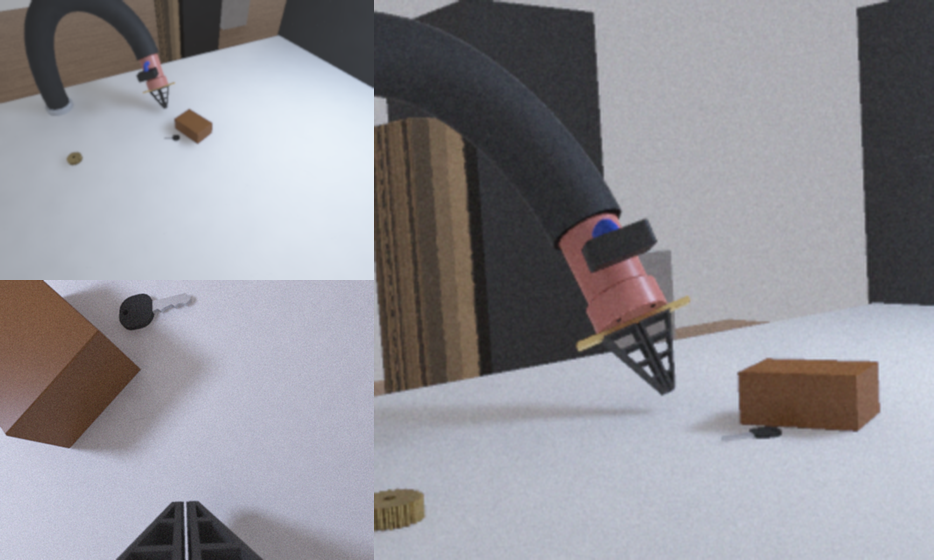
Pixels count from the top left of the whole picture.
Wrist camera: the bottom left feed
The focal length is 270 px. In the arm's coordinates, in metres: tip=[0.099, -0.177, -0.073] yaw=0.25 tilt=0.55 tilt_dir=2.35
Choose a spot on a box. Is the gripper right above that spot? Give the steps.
Box: at (53, 366)
Where the gripper would land: (195, 513)
Offset right in the picture ≈ -0.054 m
Offset up in the picture ≈ 0.070 m
Picture right, in the arm's axes = (cos(yaw), sin(yaw)) = (cos(0.25), sin(0.25)) = (0.969, 0.247)
Picture up, in the arm's axes = (-sin(yaw), cos(yaw)) = (-0.247, 0.969)
Move = offset right · picture right + offset up · picture up = -0.054 · (0.969, 0.247) + 0.070 · (-0.247, 0.969) = (-0.070, 0.054) m
Goal = tip + move = (0.099, -0.177) + (-0.070, 0.054) = (0.029, -0.123) m
Distance to move = √((-0.070)² + 0.054²) = 0.088 m
Lined up (within 0.02 m)? 0.088 ≥ 0.02, so no
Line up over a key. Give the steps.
Key: at (147, 308)
Where the gripper would land: (195, 513)
Offset right in the picture ≈ -0.025 m
Offset up in the picture ≈ 0.124 m
Picture right, in the arm's axes = (cos(yaw), sin(yaw)) = (cos(0.25), sin(0.25)) = (0.969, 0.247)
Picture up, in the arm's axes = (-sin(yaw), cos(yaw)) = (-0.247, 0.969)
Move = offset right · picture right + offset up · picture up = -0.025 · (0.969, 0.247) + 0.124 · (-0.247, 0.969) = (-0.055, 0.114) m
Goal = tip + move = (0.099, -0.177) + (-0.055, 0.114) = (0.044, -0.063) m
Distance to move = √((-0.055)² + 0.114²) = 0.127 m
Lined up before moving (within 0.02 m)? 0.127 ≥ 0.02, so no
